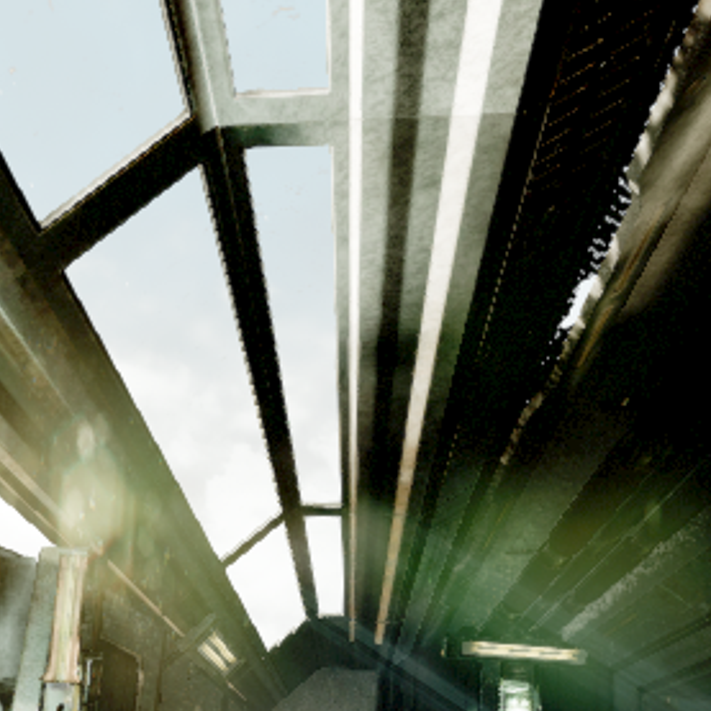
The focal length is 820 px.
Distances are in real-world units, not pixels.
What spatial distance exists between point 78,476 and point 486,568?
21.4 feet

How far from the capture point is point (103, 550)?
410 centimetres

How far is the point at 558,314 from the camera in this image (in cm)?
420

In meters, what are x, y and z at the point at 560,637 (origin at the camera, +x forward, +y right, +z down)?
(12.31, 3.00, 4.22)

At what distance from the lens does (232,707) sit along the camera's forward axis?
29.4ft

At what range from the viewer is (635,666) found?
1131 cm

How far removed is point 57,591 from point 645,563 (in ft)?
23.8

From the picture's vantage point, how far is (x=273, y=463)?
5.00 meters

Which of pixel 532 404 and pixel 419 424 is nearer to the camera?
pixel 419 424

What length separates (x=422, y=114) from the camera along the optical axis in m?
2.73

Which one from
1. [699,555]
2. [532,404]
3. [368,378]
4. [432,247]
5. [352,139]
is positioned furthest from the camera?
[699,555]

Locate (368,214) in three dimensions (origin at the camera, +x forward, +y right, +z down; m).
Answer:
(3.12, 0.02, -0.47)

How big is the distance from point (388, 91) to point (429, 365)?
1609 mm

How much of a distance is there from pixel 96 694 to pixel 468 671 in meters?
9.51

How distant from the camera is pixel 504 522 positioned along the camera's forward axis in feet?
25.4

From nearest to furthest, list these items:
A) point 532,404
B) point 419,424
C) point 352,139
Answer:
point 352,139 < point 419,424 < point 532,404

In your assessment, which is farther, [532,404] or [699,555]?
[699,555]

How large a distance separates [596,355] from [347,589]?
3668 mm

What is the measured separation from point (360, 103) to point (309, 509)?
3644 mm

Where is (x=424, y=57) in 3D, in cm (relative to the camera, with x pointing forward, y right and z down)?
(256, 16, -78)

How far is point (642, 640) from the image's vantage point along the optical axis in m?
10.8

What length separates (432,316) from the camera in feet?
12.0

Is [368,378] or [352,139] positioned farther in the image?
[368,378]
